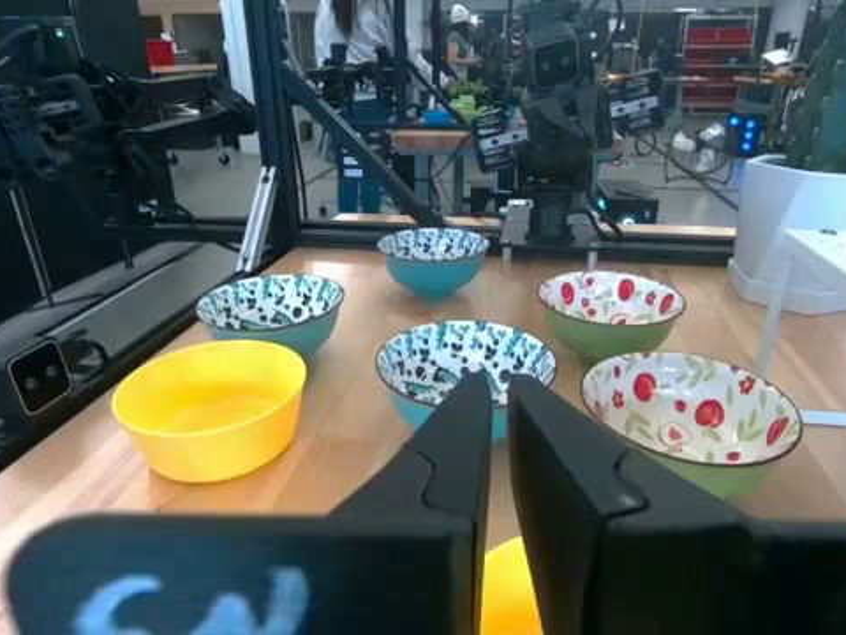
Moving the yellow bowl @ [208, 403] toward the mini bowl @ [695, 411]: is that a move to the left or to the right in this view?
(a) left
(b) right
(b) right
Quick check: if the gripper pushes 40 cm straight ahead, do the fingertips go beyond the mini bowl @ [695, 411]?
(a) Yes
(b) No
(a) Yes
